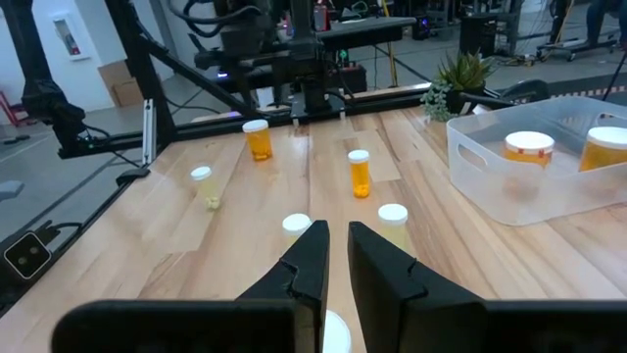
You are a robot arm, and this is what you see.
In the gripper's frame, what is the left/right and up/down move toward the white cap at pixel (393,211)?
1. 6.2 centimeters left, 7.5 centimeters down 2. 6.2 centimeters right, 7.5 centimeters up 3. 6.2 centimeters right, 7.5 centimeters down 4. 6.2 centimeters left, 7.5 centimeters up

3.

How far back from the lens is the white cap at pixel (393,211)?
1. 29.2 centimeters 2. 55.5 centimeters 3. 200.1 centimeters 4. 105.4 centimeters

1.

